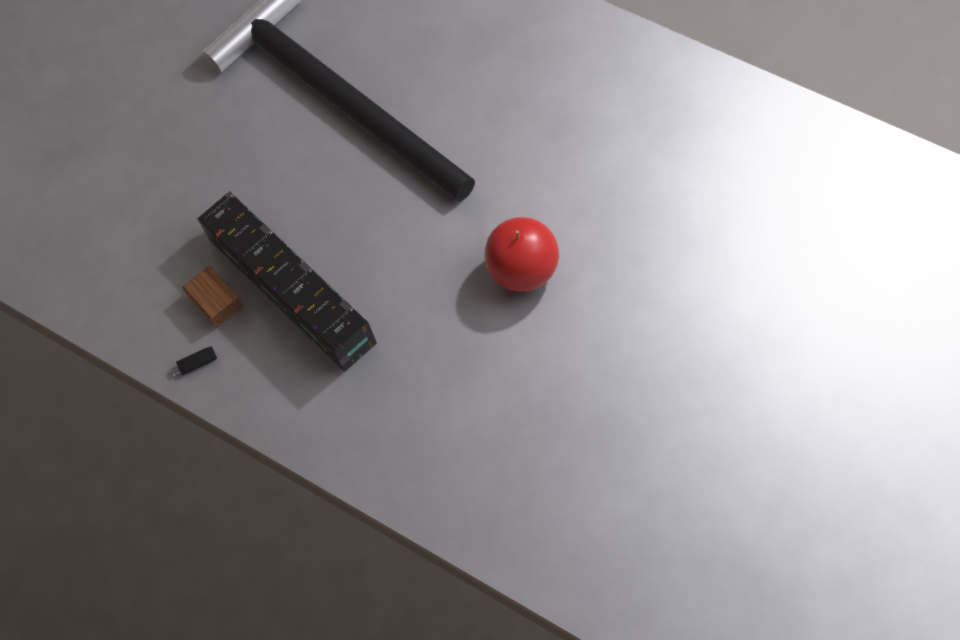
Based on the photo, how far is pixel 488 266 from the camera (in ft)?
4.588

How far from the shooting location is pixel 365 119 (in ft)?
4.910

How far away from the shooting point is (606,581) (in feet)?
4.275

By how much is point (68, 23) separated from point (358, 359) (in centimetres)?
49.0

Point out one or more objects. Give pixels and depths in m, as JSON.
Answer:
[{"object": "hammer", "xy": [333, 91], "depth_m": 1.513}, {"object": "box", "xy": [288, 281], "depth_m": 1.407}]

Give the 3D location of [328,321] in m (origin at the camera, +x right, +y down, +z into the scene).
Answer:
(-0.129, 0.001, 1.386)

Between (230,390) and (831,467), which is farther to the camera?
(230,390)

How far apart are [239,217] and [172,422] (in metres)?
0.722

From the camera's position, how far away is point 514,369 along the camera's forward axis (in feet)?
4.572

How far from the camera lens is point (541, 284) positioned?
140.1cm

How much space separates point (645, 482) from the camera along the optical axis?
1.335 metres

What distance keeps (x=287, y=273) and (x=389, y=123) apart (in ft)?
0.590

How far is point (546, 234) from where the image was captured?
138.9 centimetres

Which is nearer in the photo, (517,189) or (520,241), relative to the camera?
(520,241)

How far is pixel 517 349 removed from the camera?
140.2cm

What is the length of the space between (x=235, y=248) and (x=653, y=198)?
373 mm

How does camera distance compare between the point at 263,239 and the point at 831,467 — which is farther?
the point at 263,239

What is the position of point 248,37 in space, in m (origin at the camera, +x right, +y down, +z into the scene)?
(-0.221, -0.270, 1.557)
